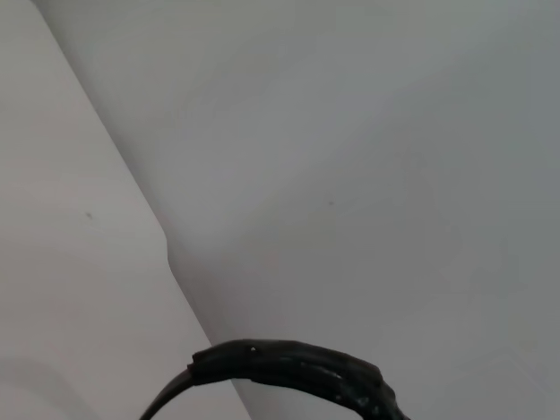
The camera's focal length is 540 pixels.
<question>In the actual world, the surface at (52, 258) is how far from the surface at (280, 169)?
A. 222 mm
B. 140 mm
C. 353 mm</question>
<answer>A</answer>
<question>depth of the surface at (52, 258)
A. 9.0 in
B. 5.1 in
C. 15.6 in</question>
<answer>C</answer>
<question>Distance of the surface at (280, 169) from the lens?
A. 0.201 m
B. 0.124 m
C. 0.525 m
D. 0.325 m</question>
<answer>C</answer>
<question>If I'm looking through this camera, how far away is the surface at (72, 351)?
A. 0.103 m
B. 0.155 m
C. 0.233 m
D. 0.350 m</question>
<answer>D</answer>
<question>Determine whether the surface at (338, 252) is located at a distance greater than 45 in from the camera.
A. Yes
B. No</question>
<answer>B</answer>
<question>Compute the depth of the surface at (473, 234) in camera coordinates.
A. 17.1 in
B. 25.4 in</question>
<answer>A</answer>
